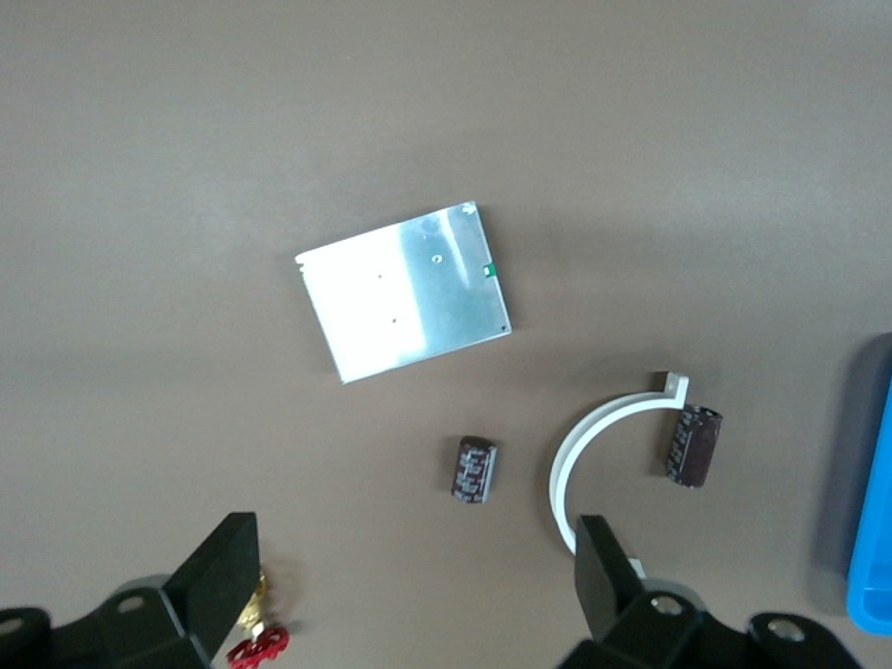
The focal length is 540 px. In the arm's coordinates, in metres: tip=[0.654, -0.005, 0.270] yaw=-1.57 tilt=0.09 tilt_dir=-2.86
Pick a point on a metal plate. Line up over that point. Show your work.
Metal plate: pixel (404, 293)
Where the gripper would land: (429, 360)
Gap right in the picture ≈ -0.016 m
Gap up in the picture ≈ 0.058 m
Picture right, in the arm's axes = (cos(yaw), sin(yaw)) = (cos(-1.57), sin(-1.57)) = (0.001, -1.000)
Picture up, in the arm's axes = (-sin(yaw), cos(yaw)) = (1.000, 0.001)
Move = gap right × picture right + gap up × picture up = -0.016 × (0.001, -1.000) + 0.058 × (1.000, 0.001) = (0.058, 0.016) m
Target = tip + move = (0.654, -0.005) + (0.058, 0.016) = (0.712, 0.011) m
Length of the move = √(0.058² + 0.016²) = 0.060 m
Lined up to begin with (within 0.02 m)? 0.060 ≥ 0.02, so no
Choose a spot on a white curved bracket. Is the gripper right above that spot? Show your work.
White curved bracket: pixel (618, 410)
Where the gripper would land: (429, 360)
Gap right in the picture ≈ 0.146 m
Gap up in the picture ≈ -0.038 m
Picture right, in the arm's axes = (cos(yaw), sin(yaw)) = (cos(-1.57), sin(-1.57)) = (0.001, -1.000)
Picture up, in the arm's axes = (-sin(yaw), cos(yaw)) = (1.000, 0.001)
Move = gap right × picture right + gap up × picture up = 0.146 × (0.001, -1.000) + (-0.038) × (1.000, 0.001) = (-0.038, -0.146) m
Target = tip + move = (0.654, -0.005) + (-0.038, -0.146) = (0.616, -0.151) m
Length of the move = √((-0.038)² + (-0.146)²) = 0.151 m
Lined up (within 0.02 m)? 0.151 ≥ 0.02, so no
